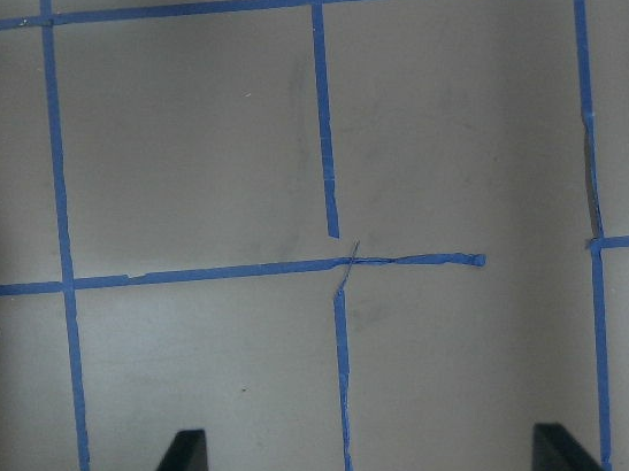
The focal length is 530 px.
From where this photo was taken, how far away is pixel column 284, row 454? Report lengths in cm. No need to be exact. 49 centimeters
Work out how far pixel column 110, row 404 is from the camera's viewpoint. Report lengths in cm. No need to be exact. 49 centimeters
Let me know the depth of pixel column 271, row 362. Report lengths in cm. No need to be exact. 49 centimeters
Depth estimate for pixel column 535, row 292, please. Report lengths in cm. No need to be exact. 49 centimeters
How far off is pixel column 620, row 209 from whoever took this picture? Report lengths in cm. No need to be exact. 48 centimeters
